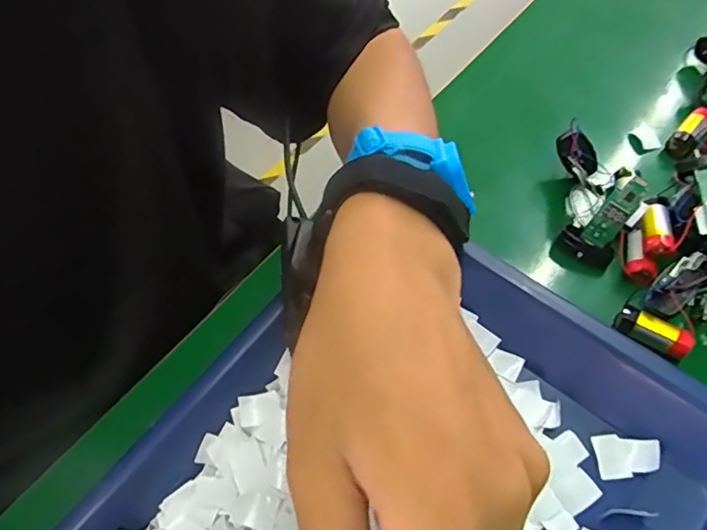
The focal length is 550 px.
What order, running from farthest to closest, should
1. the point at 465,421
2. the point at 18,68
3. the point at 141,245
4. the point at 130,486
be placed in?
the point at 141,245
the point at 130,486
the point at 18,68
the point at 465,421

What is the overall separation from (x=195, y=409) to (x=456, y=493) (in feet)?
0.51

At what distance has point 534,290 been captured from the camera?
28.0 cm

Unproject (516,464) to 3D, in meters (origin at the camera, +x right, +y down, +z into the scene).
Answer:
(0.045, 0.056, 0.153)

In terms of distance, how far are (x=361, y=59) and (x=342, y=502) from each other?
0.26m

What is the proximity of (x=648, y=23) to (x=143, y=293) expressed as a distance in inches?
16.59

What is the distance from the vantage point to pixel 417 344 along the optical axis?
16.7 centimetres

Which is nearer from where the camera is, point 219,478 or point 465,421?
point 465,421

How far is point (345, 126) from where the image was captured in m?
0.34

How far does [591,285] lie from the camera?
0.33 m

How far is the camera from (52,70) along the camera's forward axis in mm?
207

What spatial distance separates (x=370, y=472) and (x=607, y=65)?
38.2cm

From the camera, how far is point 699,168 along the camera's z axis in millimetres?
290

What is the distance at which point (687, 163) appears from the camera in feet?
0.96

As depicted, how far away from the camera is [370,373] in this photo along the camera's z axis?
155 millimetres

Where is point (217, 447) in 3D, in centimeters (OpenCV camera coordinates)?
(-6.6, 8.8, 26.5)

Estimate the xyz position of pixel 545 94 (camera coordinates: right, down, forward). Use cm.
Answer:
(14.3, -12.7, 41.1)

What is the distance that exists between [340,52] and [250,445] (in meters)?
0.22

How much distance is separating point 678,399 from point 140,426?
277 mm

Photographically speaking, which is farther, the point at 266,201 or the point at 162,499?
the point at 266,201

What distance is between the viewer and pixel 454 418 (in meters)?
0.15

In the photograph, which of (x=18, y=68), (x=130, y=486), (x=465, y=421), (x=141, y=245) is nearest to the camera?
(x=465, y=421)

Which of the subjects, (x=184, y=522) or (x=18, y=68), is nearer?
(x=18, y=68)
